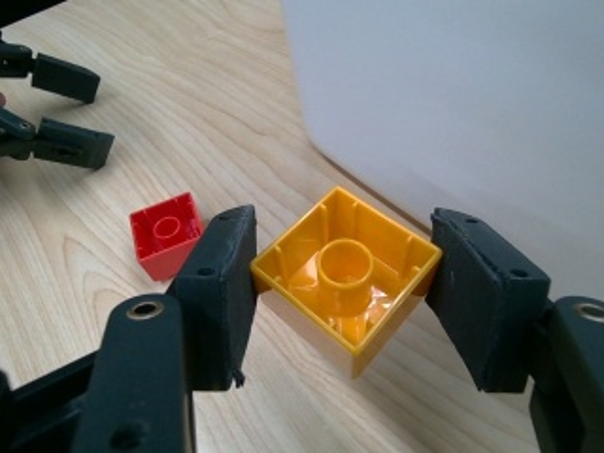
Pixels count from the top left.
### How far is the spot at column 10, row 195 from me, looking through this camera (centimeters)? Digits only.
25.9

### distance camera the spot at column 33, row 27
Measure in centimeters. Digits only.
40.9

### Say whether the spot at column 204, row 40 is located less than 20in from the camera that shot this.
yes

